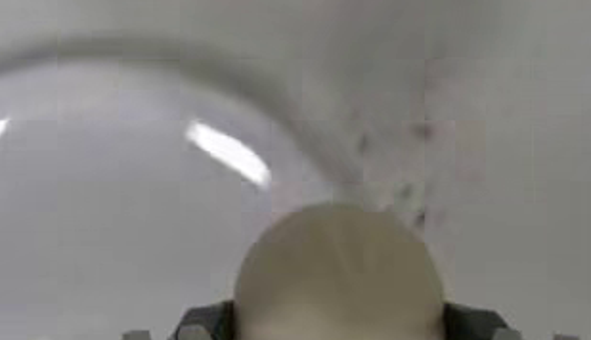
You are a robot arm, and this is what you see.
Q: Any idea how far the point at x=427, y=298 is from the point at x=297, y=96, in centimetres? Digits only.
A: 19.7
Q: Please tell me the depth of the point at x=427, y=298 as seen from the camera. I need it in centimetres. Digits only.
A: 21.5
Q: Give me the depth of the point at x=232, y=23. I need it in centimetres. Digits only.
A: 38.1
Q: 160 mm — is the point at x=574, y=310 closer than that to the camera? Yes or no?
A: no
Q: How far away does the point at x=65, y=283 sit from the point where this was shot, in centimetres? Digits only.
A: 35.4
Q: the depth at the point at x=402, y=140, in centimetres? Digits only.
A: 39.5
